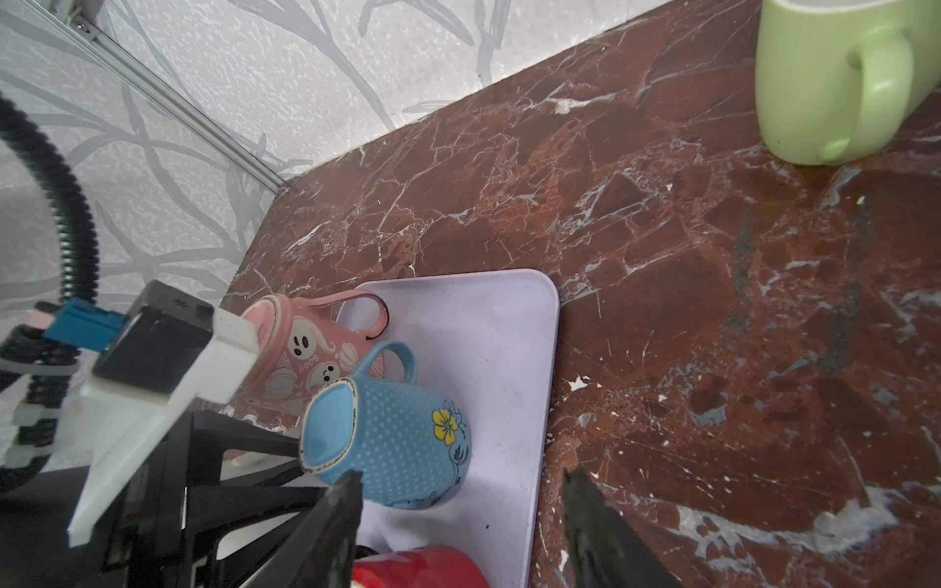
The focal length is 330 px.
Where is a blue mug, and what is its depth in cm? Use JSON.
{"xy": [387, 429], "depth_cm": 20.3}
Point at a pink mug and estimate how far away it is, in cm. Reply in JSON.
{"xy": [311, 352], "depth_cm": 27.1}
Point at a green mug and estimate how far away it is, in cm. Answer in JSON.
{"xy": [848, 62], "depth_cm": 15.9}
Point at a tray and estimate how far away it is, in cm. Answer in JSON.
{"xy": [475, 323], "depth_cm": 30.4}
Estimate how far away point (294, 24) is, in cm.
50.3
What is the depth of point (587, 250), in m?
0.28
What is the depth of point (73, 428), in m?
0.13
